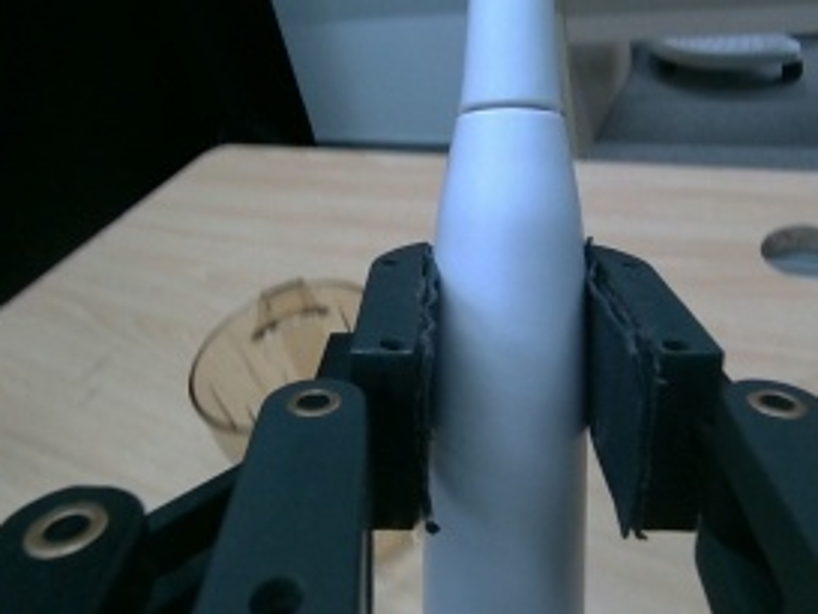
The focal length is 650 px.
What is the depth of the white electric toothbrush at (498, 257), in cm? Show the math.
Actual size ≈ 2.2 cm
Endpoints: (435, 257), (582, 257)
Size in pixels = 582 - 435 = 147 px
Distance from the camera = focal length · actual size / size in pixels = 650 · 2.2 / 147 = 9.7 cm
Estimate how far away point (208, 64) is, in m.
1.48
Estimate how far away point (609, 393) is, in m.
0.09
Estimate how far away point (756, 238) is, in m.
0.39
